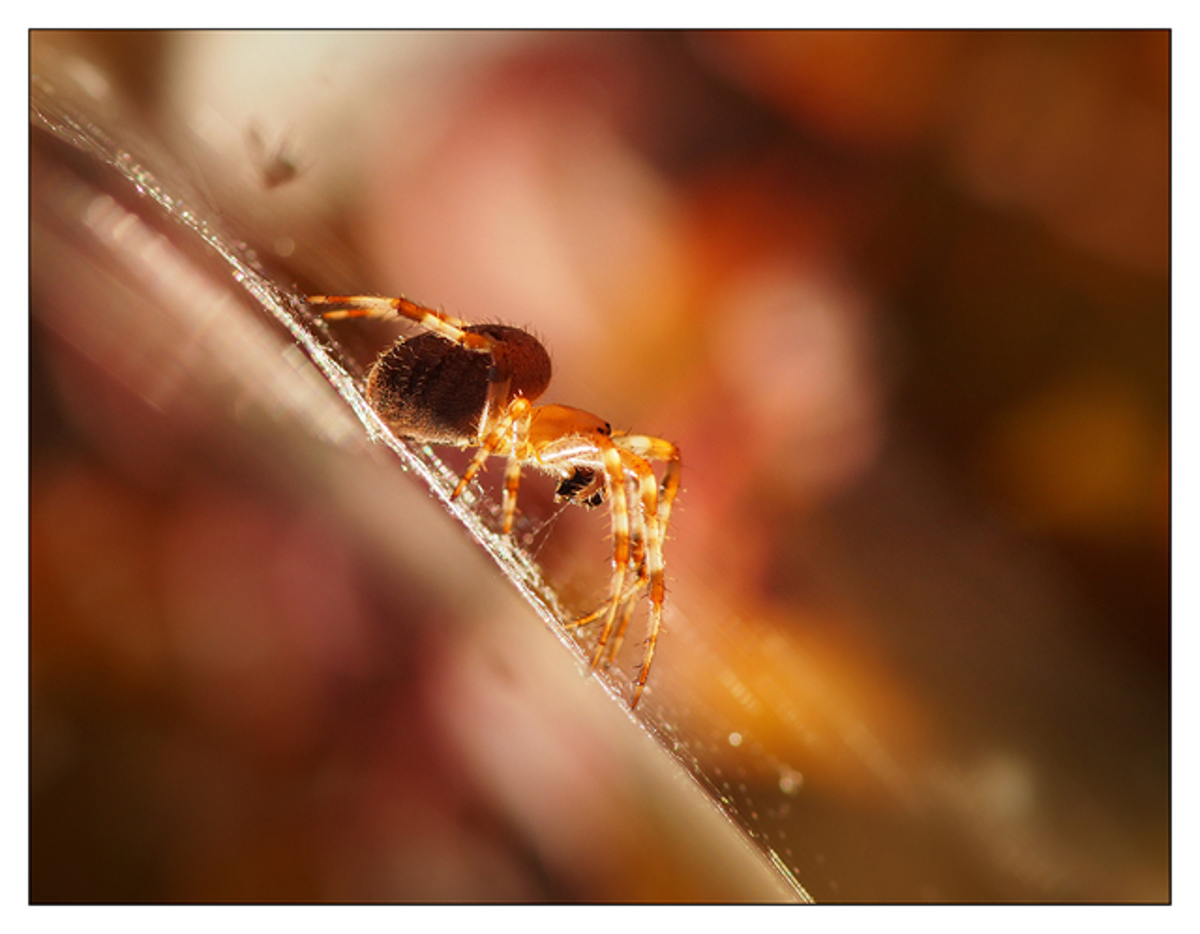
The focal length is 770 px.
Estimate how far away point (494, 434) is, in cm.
2.5
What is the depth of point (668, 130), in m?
0.03
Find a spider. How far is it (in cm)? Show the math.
Pixel: (525, 434)
Opposite edges: (315, 295), (664, 587)
Size in the image = sqrt((664 - 315)**2 + (587 - 295)**2) = 455 px
Physical size ~ 1.5 cm
Distance = focal length * physical size / size in the image = 770 * 1.5 / 455 = 2.5 cm
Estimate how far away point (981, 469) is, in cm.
3.5
